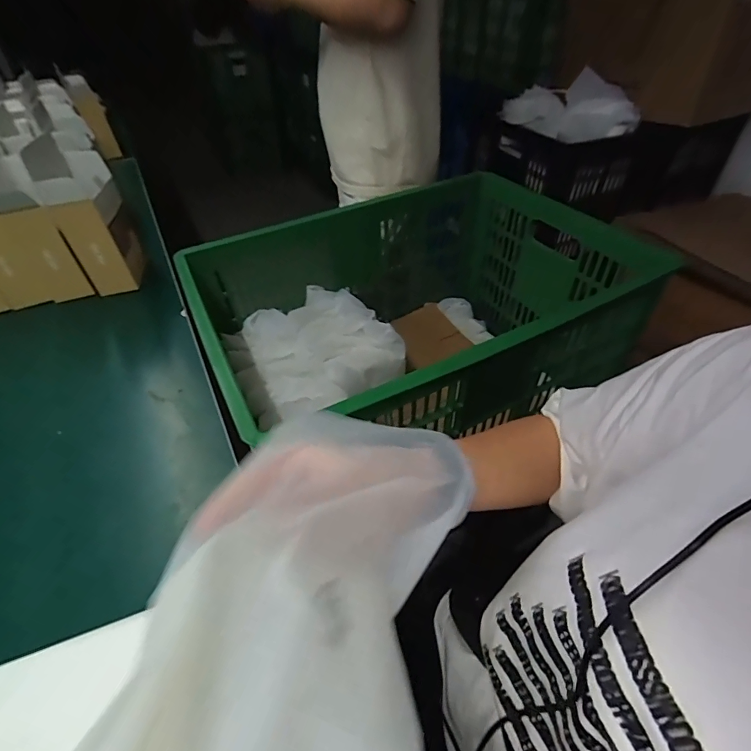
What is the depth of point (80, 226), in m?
0.671
